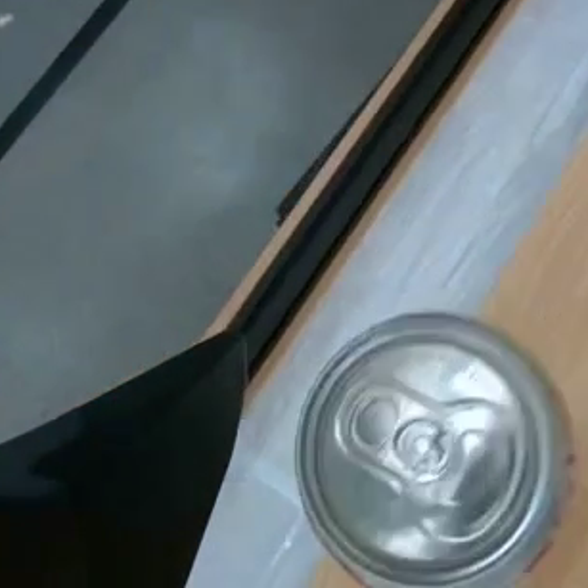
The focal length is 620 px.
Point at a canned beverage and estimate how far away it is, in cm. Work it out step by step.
Position in the image: (429, 433)
Endpoints: (297, 450), (567, 450)
Apparent size = 567 − 297 = 270 px
Actual size ≈ 5.6 cm
Depth = focal length × actual size ÷ apparent size = 620 × 5.6 ÷ 270 = 12.9 cm
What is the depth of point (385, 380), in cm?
13.3
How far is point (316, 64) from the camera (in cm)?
139.1
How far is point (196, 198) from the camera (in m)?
1.318
